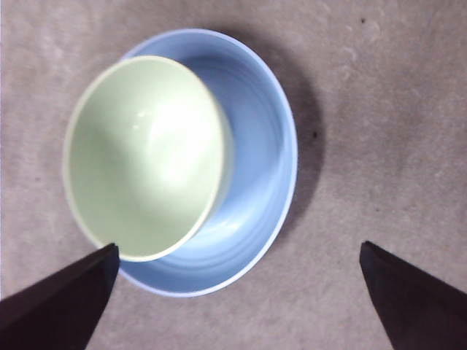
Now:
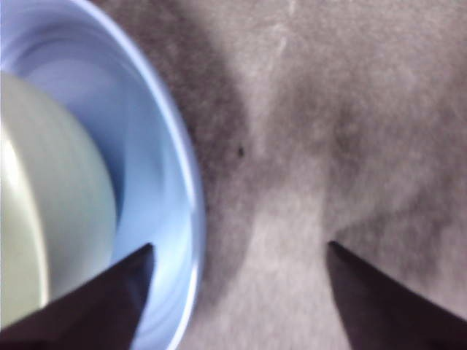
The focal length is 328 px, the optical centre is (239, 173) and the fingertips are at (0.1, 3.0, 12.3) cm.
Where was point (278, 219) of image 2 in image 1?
[336, 174]
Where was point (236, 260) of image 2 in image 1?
[304, 204]
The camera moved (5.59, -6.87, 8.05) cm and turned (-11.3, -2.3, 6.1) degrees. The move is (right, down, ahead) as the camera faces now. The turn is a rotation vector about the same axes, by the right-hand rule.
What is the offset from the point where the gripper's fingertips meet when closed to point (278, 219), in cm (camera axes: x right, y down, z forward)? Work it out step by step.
Match in image 1: (336, 174)
Lens distortion: small
Corrected for the turn = (336, 174) rotated by (11.3, 2.3, -6.1) degrees = (349, 97)
Shift in y = 97 - 219 = -122 px
Pixels from centre = 97 - 173 = -76 px
Depth = (focal length * move down - pixels from centre * move ahead) / shift = (328 * (-6.87) - (-76) * 8.05) / (-122) = (-2253.36 - (-611.8)) / (-122) = -1641.56 / (-122) = 13.5 cm
Right of the camera = (x - centre x) * depth / focal length = (278 - 239) * 13.5 / 328 = 1.6 cm
Down from the camera = (y - centre y) * depth / focal length = (219 - 173) * 13.5 / 328 = 1.9 cm
Offset = (right, down, depth) - fingertips = (1.6, 1.9, 13.5) - (0.1, 3.0, 12.3) = (1.5, -1.1, 1.2) cm
Between the fingers? maybe
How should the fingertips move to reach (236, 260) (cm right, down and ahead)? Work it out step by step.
Match in image 1: (304, 204)
Lens distortion: small
Corrected for the turn = (304, 204) rotated by (11.3, 2.3, -6.1) degrees = (318, 131)
Shift in y = 131 - 260 = -129 px
Pixels from centre = 131 - 173 = -42 px
Depth = (focal length * move down - pixels from centre * move ahead) / shift = (328 * (-6.87) - (-42) * 8.05) / (-129) = (-2253.36 - (-338.1)) / (-129) = -1915.26 / (-129) = 14.8 cm
Right of the camera = (x - centre x) * depth / focal length = (236 - 239) * 14.8 / 328 = -0.1 cm
Down from the camera = (y - centre y) * depth / focal length = (260 - 173) * 14.8 / 328 = 3.9 cm
Offset = (right, down, depth) - fingertips = (-0.1, 3.9, 14.8) - (0.1, 3.0, 12.3) = (-0.2, 0.9, 2.5) cm
Between the fingers? no
